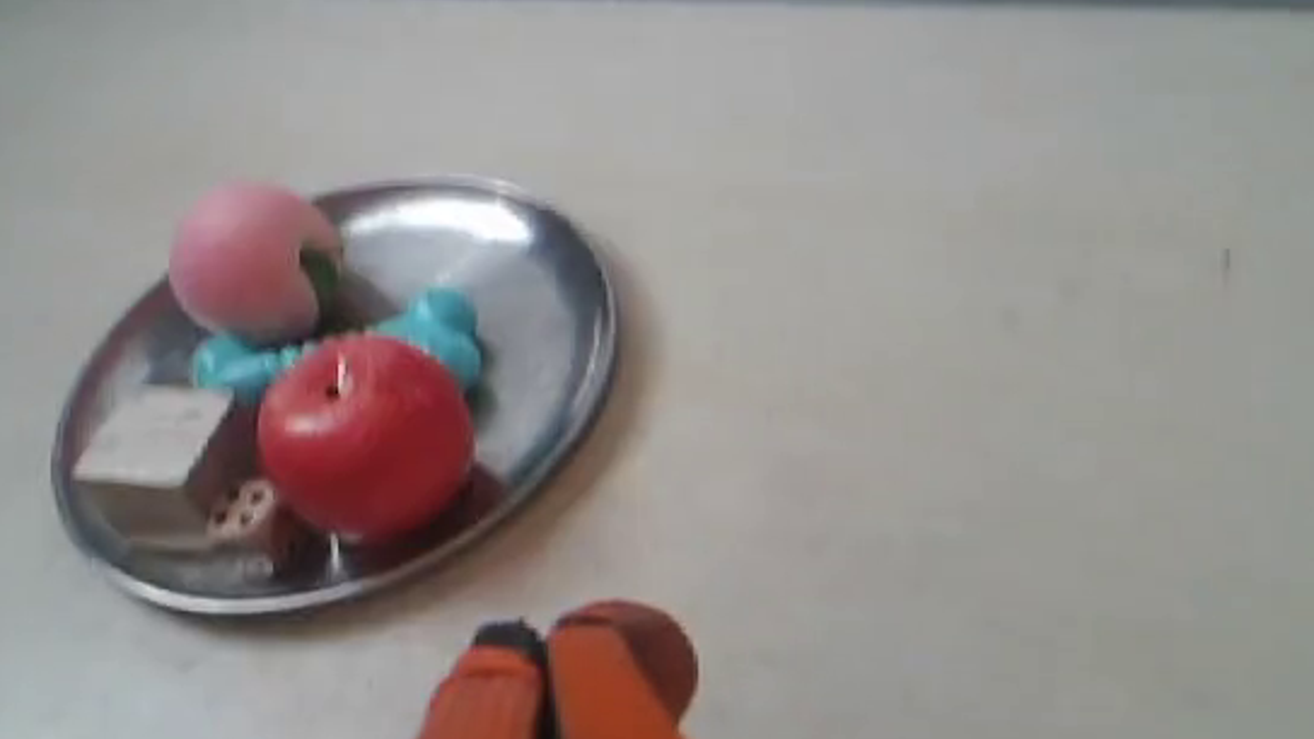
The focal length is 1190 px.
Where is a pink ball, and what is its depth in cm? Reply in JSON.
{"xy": [235, 278], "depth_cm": 53.0}
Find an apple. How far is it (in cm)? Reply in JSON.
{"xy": [365, 431], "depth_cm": 42.5}
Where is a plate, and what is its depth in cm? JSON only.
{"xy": [484, 237], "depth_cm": 59.0}
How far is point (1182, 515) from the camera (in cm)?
40.1
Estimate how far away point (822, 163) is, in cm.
57.8
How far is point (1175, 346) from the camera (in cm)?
45.0
